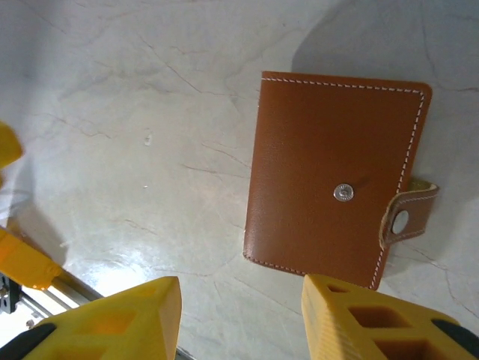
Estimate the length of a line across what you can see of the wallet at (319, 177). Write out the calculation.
True size ~ 8.6 cm
Endpoints: (252, 170), (438, 190)
Size in the image = sqrt((438 - 252)**2 + (190 - 170)**2) = 187 px
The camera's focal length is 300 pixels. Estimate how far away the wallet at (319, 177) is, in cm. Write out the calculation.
Depth = focal length * true size / size in the image = 300 * 8.6 / 187 = 13.8 cm
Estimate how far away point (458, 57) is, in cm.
12.2
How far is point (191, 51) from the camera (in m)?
0.175
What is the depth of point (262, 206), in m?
0.161
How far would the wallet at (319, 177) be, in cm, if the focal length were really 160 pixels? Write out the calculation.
Depth = focal length * true size / size in the image = 160 * 8.6 / 187 = 7.4 cm
